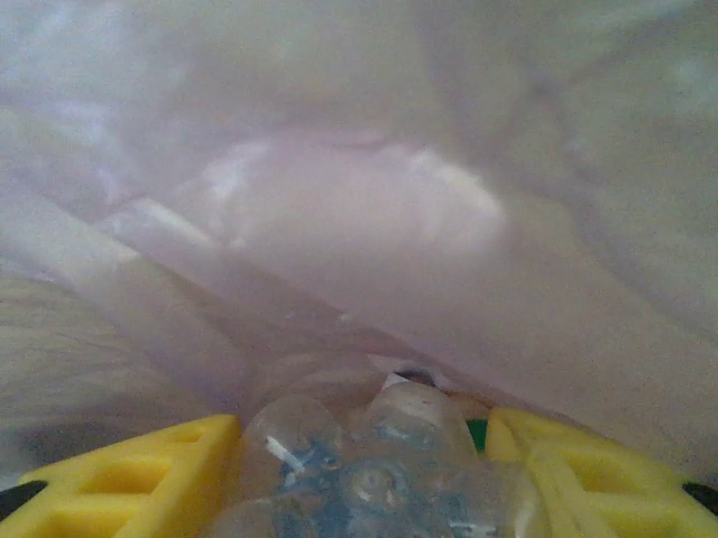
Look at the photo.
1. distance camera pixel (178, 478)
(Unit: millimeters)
It's about 63 millimeters away.
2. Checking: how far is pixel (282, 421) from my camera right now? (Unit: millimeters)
Roughly 82 millimeters from the viewpoint.
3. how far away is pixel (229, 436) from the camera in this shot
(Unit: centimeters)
Maybe 7.8 centimeters.
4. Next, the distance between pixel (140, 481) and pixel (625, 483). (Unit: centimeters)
The distance is about 7.1 centimeters.
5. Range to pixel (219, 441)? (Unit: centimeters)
It's roughly 7.5 centimeters from the lens.
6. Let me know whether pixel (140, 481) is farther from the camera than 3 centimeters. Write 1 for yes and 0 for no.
1
